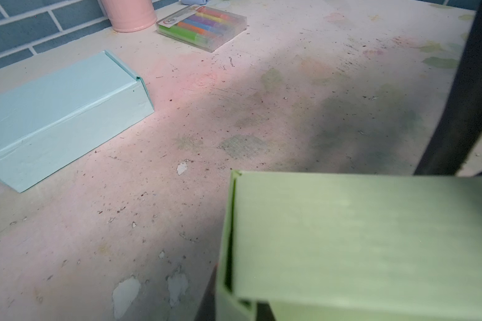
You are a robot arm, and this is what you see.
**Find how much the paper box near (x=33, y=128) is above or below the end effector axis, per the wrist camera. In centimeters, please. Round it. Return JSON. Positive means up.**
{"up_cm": 2}

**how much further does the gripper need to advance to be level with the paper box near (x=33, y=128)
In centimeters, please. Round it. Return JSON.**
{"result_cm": 12}

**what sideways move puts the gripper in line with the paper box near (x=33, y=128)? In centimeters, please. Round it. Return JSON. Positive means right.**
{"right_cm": -18}

